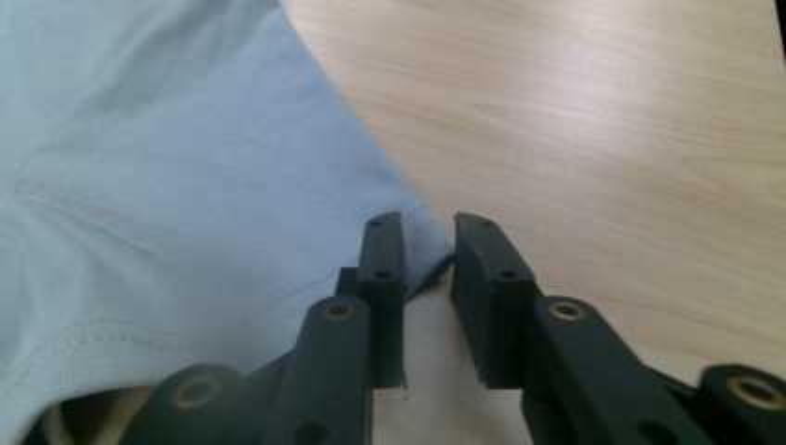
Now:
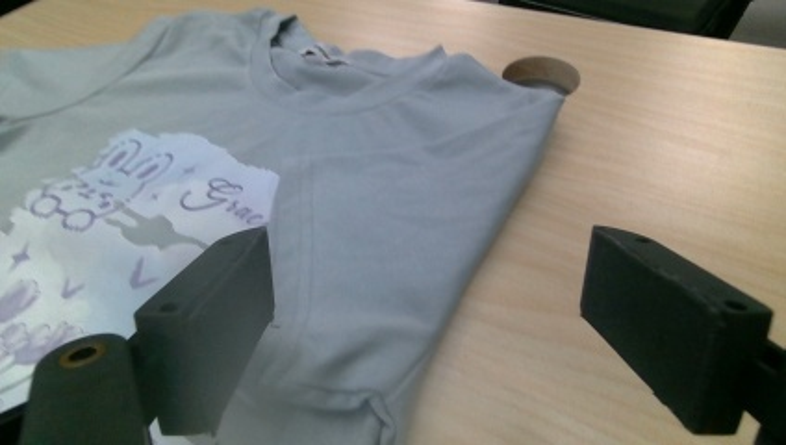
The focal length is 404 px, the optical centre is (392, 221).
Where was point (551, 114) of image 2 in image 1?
out of view
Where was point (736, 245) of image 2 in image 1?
[416, 100]
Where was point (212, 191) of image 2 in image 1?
out of view
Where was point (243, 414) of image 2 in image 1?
out of view
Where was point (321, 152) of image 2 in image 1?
out of view
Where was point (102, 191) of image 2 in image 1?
out of view
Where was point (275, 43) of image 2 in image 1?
out of view
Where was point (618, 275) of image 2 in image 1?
on the gripper
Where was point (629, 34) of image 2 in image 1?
out of view
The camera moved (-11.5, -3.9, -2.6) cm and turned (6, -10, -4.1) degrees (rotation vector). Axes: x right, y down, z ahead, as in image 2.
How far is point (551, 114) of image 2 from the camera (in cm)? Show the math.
In image 1: out of view, so can't triangulate
Depth ~ 21.1 cm
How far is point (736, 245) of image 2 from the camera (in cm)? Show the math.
In image 1: (416, 100)
Lens distortion: small
With the camera's turn undone = (416, 100) rotated by (-6, 10, 4.1) degrees = (494, 147)
Shift in x = 494 - 736 = -242 px
Pixels from centre = 494 - 392 = 102 px
Depth = (focal length * move right - pixels from centre * move ahead) / shift = (404 * (-11.5) - 102 * (-2.6)) / (-242) = (-4646 - (-265.2)) / (-242) = -4380.8 / (-242) = 18.1 cm
